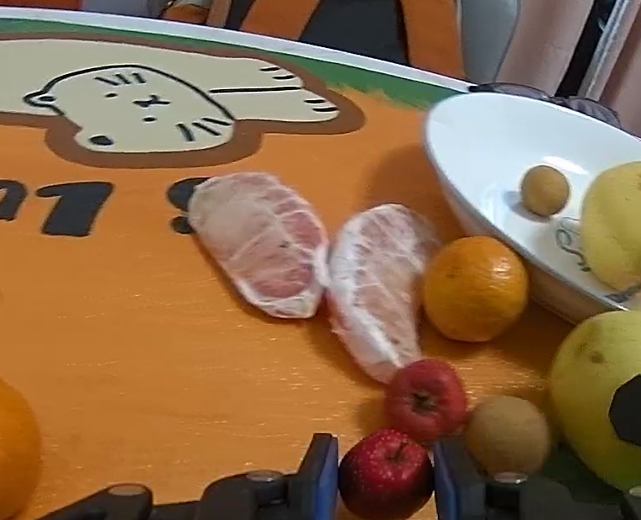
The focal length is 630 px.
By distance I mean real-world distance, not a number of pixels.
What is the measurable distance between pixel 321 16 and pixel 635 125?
131.3 centimetres

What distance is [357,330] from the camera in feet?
0.68

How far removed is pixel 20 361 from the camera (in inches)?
7.29

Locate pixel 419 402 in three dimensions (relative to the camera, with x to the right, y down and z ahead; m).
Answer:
(0.029, 0.043, 0.183)

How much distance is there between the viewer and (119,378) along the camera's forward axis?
190 mm

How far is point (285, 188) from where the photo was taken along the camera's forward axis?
0.25 metres

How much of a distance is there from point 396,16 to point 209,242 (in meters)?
0.53

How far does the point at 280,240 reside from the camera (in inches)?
9.08

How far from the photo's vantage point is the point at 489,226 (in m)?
0.23

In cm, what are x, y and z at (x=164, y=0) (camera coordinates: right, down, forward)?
(-20.2, -32.9, 73.2)

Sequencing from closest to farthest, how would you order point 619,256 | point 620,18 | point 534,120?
point 619,256, point 534,120, point 620,18

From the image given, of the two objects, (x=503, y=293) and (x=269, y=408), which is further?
(x=503, y=293)

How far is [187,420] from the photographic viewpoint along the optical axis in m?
0.18

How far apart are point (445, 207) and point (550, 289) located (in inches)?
3.77

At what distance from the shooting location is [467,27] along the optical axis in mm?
733

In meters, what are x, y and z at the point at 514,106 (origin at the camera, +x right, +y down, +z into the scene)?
(0.113, -0.092, 0.352)

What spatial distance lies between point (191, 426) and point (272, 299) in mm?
59

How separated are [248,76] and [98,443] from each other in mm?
286

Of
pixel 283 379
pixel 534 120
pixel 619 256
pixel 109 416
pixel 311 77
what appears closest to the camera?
pixel 109 416

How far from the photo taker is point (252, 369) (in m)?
0.20

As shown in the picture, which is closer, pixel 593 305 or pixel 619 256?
pixel 593 305

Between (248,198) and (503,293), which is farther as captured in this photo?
(248,198)

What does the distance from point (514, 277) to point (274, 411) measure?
9.7 centimetres
